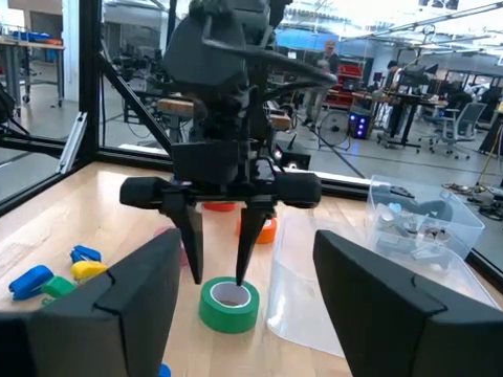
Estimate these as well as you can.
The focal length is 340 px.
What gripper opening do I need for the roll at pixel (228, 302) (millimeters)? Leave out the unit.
58
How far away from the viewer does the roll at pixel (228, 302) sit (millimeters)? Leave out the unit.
353
